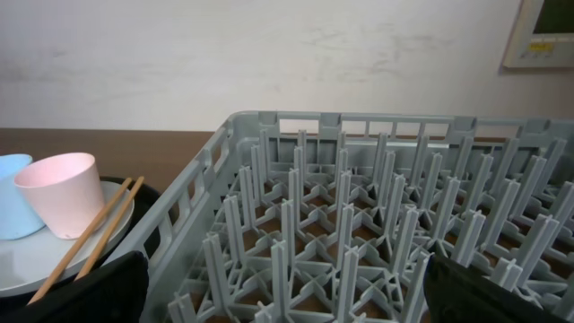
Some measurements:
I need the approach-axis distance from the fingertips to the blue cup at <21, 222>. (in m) Looks like 0.205 m.
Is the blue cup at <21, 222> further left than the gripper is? yes
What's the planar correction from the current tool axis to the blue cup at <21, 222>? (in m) You'd move 0.312 m to the left and 0.137 m down.
